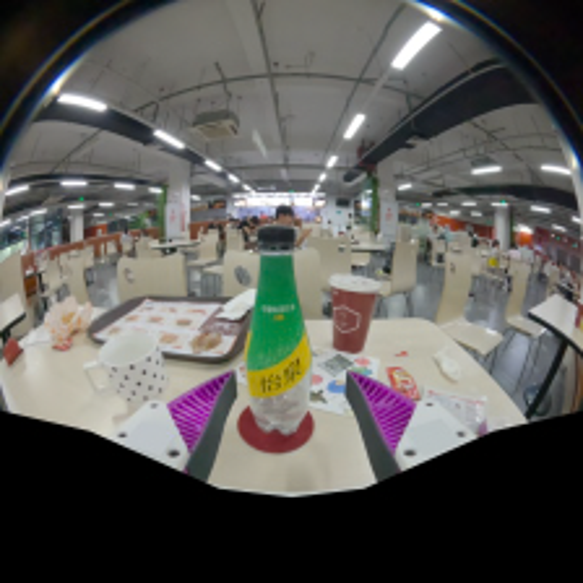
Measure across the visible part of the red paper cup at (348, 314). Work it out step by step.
Actual size: about 6.3 cm
Edge pixels: (334, 314), (370, 314)
Size in the image = 370 - 334 = 36 px
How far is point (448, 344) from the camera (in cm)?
39.2
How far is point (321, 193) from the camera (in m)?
7.345
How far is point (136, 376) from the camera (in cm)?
20.7
